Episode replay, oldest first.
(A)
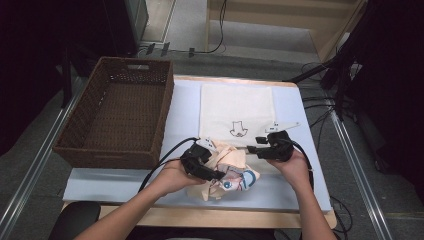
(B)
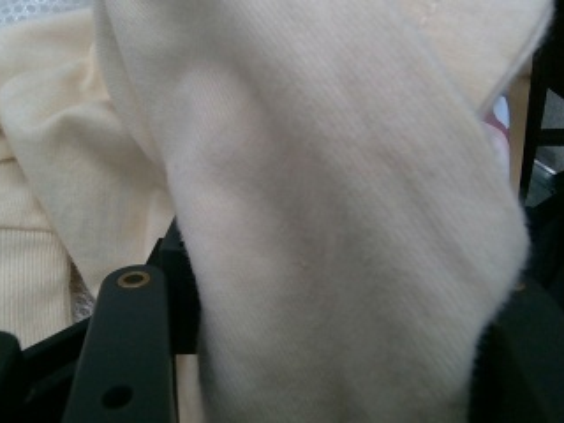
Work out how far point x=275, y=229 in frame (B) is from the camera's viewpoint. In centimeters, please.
Around 7.1 cm.

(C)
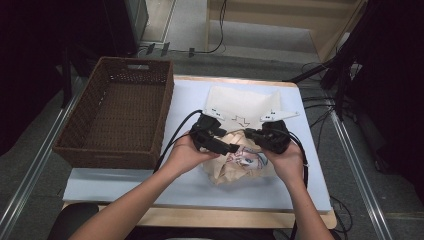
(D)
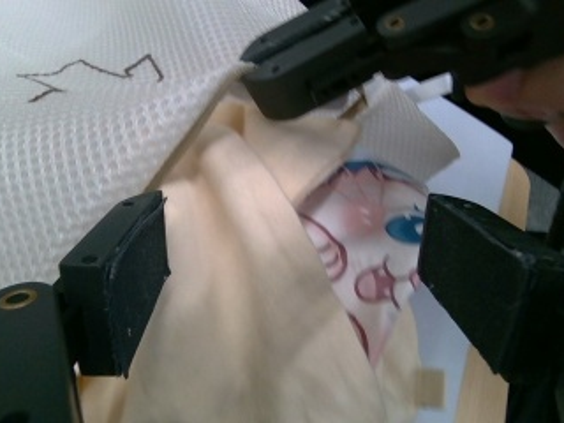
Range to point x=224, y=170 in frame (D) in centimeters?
Around 12.9 cm.

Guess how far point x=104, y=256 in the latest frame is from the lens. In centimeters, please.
Around 6.4 cm.

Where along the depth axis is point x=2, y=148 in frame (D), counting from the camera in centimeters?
Around 12.9 cm.

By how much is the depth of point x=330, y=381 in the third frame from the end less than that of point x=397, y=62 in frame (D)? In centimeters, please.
5.1 cm.

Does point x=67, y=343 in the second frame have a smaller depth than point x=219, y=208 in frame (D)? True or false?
True.

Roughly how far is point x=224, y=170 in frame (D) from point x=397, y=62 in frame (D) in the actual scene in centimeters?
Around 6.4 cm.

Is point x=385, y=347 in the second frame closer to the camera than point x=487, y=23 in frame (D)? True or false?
True.

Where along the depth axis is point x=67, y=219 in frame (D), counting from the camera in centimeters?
Around 11.7 cm.

